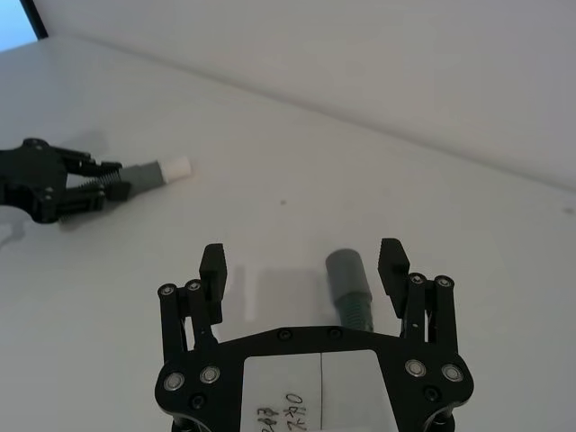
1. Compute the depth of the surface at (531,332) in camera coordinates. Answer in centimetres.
27.3 centimetres
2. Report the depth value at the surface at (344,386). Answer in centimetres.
10.2 centimetres
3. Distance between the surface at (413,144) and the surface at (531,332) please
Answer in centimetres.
24.8 centimetres
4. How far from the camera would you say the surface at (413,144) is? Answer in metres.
0.439 metres
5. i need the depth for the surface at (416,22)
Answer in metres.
0.360 metres
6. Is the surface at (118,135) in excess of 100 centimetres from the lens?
no
